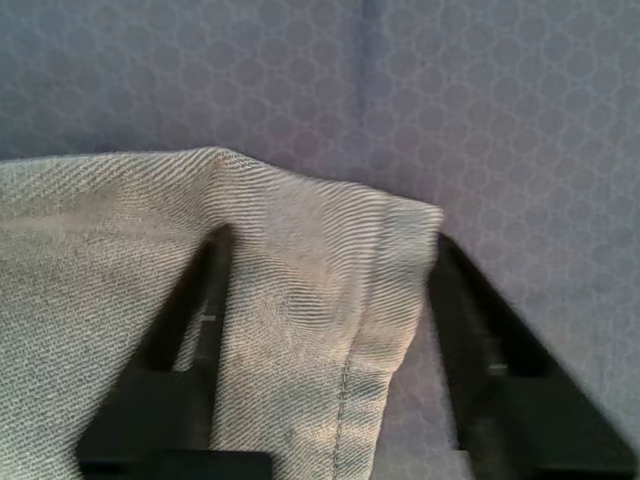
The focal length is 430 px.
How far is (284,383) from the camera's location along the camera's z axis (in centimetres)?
11.6

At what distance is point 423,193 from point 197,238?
0.07 meters

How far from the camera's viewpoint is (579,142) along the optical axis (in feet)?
0.43

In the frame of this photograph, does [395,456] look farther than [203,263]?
Yes

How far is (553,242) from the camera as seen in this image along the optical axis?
0.14m

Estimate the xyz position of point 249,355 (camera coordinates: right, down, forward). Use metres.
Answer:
(-0.019, 0.031, 0.113)

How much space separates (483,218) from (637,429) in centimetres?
9.5

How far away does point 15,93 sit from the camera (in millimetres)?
115

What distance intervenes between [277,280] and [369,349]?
31mm

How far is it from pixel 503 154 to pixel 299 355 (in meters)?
0.08

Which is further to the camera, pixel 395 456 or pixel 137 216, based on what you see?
pixel 395 456

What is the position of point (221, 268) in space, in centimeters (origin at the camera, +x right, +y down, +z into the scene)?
(-2.2, 0.6, 9.5)

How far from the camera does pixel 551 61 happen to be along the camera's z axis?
0.414ft

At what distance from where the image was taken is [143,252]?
0.358 feet

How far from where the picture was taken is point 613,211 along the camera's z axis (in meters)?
0.14

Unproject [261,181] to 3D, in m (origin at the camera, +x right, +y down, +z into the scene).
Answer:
(-0.015, -0.015, 0.108)

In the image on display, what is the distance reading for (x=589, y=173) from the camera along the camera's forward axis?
0.14 metres

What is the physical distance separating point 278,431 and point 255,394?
1.2 centimetres

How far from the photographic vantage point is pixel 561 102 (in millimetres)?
129

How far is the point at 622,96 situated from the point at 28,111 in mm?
172
